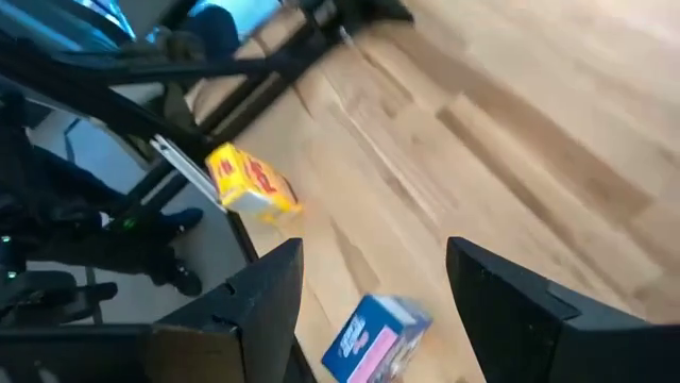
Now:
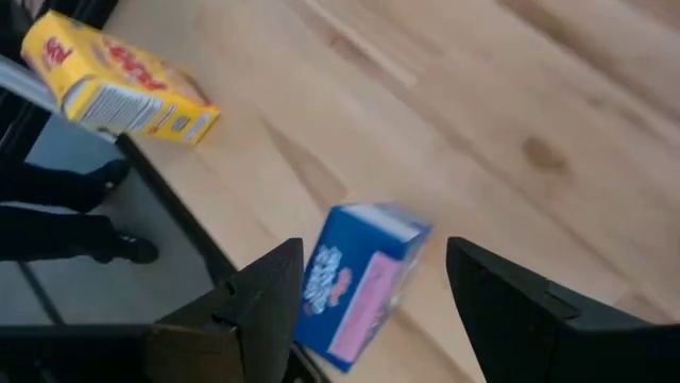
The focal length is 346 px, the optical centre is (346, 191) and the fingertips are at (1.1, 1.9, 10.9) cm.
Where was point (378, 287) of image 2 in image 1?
[383, 347]
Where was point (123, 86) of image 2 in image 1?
[256, 192]
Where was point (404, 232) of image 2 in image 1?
[406, 318]
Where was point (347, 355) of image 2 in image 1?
out of view
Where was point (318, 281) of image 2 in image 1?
[349, 336]
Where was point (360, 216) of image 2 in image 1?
[381, 301]
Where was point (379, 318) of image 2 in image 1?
[381, 373]
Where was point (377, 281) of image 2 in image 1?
[383, 344]
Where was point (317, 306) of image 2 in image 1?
[345, 352]
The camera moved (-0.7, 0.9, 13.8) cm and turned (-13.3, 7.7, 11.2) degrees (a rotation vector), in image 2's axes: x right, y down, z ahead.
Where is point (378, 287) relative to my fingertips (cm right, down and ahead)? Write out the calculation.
Same point in image 1: (383, 347)
Lens distortion: small
Without the rotation = (383, 347) rotated by (13.3, -7.7, -11.2) degrees = (355, 253)
Shift in y = 253 − 287 = -34 px
Pixels from centre = 253 − 191 = 62 px
Depth = (focal length × move down − pixels from centre × move ahead) / shift = (346 × 0.9 − 62 × 13.8) / (-34) = (311.4 − 855.6) / (-34) = -544.2 / (-34) = 16.0 cm
Right of the camera = (x − centre x) × depth / focal length = (378 − 346) × 16.0 / 346 = 1.5 cm
Down from the camera = (y − centre y) × depth / focal length = (287 − 191) × 16.0 / 346 = 4.4 cm
Offset = (right, down, depth) − fingertips = (1.5, 4.4, 16.0) − (1.1, 1.9, 10.9) = (0.4, 2.5, 5.1) cm
Between the fingers? no
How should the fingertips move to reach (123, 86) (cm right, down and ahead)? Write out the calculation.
Same point in image 1: (256, 192)
Lens distortion: small
Without the rotation = (256, 192) rotated by (13.3, -7.7, -11.2) degrees = (196, 133)
Shift in x = 196 − 123 = 73 px
Pixels from centre = 196 − 346 = -150 px
Depth = (focal length × move right − pixels from centre × move ahead) / shift = (346 × (-0.7) − (-150) × 13.8) / 73 = (-242.2 − (-2070)) / 73 = 1827.8 / 73 = 25.0 cm
Right of the camera ≈ -16.3 cm
Down from the camera ≈ -7.7 cm
Offset = (right, down, depth) − fingertips = (-16.3, -7.7, 25.0) − (1.1, 1.9, 10.9) = (-17.4, -9.6, 14.1) cm
Between the fingers? no
